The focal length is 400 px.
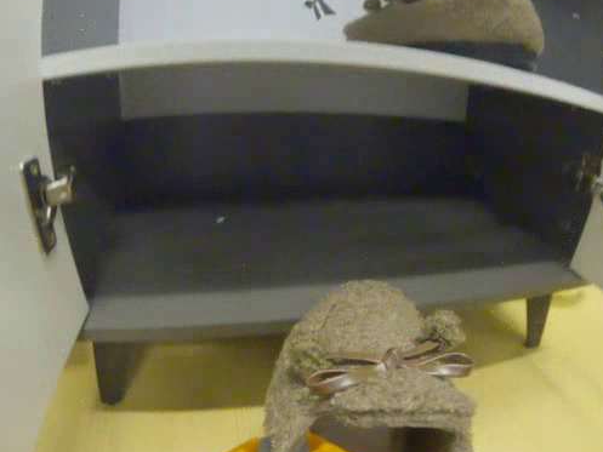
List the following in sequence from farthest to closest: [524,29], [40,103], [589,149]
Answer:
[589,149] → [524,29] → [40,103]

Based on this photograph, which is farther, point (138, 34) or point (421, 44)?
point (138, 34)

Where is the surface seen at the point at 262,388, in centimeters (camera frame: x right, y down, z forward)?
(-3.3, 16.6, 32.0)

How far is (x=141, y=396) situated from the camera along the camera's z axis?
290mm

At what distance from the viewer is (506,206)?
432 mm

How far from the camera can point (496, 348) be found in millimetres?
375

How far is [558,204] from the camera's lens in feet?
1.126

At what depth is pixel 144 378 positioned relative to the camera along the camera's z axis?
0.309 metres

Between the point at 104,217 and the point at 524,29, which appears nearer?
the point at 524,29

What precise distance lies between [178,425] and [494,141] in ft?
1.638

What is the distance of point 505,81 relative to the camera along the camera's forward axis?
0.750ft

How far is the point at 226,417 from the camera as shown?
281 millimetres

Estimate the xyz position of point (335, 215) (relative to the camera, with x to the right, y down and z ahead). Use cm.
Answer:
(3.7, -1.4, 42.0)

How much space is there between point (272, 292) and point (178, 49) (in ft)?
0.638

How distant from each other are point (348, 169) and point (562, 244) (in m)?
0.285

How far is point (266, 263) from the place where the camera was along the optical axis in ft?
1.031

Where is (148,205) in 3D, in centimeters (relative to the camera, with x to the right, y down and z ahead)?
(-17.4, -2.8, 41.8)

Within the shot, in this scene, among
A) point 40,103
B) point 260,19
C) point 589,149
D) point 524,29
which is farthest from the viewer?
point 260,19

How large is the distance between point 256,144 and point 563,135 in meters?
0.348

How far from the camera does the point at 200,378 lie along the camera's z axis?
321 mm

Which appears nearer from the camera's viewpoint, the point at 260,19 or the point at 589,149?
the point at 589,149

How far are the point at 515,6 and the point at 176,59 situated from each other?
0.235m

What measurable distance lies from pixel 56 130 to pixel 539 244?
450 millimetres
